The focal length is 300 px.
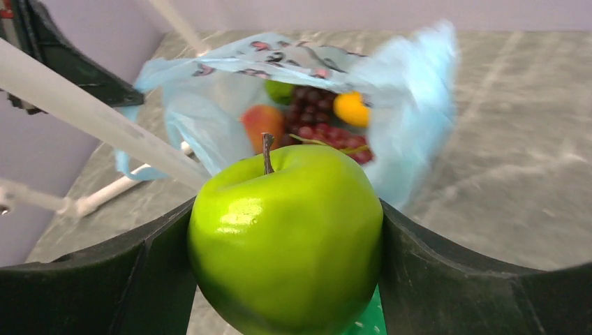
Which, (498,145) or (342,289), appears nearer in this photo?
(342,289)

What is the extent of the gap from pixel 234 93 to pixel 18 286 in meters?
0.40

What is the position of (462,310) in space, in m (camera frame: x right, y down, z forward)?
(0.033, 0.030, 0.062)

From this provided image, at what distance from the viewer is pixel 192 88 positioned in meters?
0.36

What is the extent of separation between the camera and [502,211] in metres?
0.36

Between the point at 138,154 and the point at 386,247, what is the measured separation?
226 mm

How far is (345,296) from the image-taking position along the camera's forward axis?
101 mm

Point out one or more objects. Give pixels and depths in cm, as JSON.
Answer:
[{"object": "lime", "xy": [280, 91], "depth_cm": 47.4}, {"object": "green apple", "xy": [286, 234], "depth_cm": 9.2}]

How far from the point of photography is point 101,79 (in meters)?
0.31

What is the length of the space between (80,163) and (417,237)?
2.697ft

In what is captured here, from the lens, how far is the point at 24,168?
24.15 inches

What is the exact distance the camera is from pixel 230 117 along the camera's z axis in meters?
0.38

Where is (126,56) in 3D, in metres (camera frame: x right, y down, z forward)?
(-0.437, -0.272, 0.748)

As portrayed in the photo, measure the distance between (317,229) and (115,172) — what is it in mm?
670

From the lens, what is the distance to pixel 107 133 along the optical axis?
0.23 metres

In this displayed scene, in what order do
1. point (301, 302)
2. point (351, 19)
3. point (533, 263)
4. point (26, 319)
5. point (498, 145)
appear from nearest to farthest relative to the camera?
point (26, 319)
point (301, 302)
point (533, 263)
point (498, 145)
point (351, 19)

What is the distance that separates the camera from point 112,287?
0.07m
